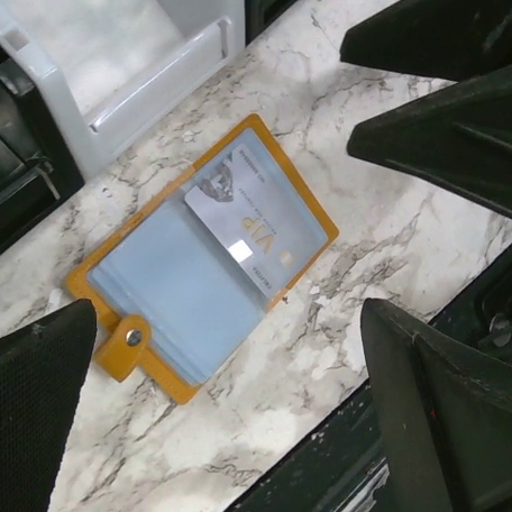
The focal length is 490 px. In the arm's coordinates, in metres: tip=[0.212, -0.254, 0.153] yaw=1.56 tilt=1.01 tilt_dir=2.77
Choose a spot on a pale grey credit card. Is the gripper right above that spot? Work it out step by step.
Pale grey credit card: pixel (245, 200)
Going straight down, the gripper lands at: (116, 291)
Gap right in the picture: about 0.081 m
Gap up in the picture: about 0.055 m
Picture right, in the arm's axes = (cos(yaw), sin(yaw)) = (cos(1.56), sin(1.56)) = (0.011, 1.000)
Picture up, in the arm's axes = (-sin(yaw), cos(yaw)) = (-1.000, 0.011)
Move = gap right * picture right + gap up * picture up = 0.081 * (0.011, 1.000) + 0.055 * (-1.000, 0.011) = (-0.054, 0.082) m
New position = tip + move = (0.212, -0.254) + (-0.054, 0.082) = (0.158, -0.172) m
Length of the move = sqrt((-0.054)^2 + 0.082^2) = 0.098 m
Lined up (within 0.02 m)? 0.098 >= 0.02, so no
